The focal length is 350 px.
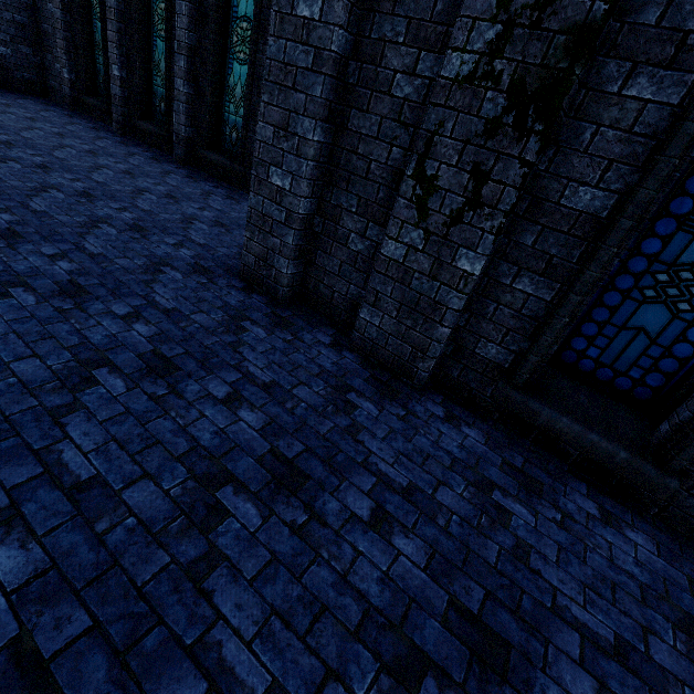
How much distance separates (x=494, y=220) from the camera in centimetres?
292

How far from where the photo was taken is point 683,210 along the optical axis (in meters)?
2.81

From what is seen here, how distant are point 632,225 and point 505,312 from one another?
3.73 ft

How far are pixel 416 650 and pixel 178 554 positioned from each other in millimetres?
1359

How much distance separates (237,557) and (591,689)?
2067 millimetres

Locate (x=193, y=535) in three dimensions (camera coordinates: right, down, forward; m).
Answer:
(-0.87, 1.07, 2.02)

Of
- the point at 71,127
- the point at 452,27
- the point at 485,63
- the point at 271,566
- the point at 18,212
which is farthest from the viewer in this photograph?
the point at 71,127

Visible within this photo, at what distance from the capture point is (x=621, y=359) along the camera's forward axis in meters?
3.34

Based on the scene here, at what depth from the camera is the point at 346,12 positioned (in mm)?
3137

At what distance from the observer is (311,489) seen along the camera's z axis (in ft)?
8.12

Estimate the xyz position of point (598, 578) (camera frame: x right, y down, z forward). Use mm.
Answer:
(1788, 1643, 2512)

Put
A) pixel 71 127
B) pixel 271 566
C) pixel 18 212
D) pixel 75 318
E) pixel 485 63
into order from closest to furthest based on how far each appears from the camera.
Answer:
pixel 271 566 → pixel 485 63 → pixel 75 318 → pixel 18 212 → pixel 71 127

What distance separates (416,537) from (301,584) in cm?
83

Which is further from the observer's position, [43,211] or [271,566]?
[43,211]

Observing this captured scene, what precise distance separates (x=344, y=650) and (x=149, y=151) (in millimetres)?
11963

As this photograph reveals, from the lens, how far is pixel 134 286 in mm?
3982

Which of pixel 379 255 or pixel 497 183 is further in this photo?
pixel 379 255

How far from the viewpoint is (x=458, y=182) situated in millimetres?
2983

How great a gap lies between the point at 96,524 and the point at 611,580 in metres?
3.38

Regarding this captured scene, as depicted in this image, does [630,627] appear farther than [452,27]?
No

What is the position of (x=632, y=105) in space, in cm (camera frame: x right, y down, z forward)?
(201, -169, 247)

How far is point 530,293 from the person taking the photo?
319cm

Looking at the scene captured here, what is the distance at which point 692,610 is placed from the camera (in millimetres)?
2506
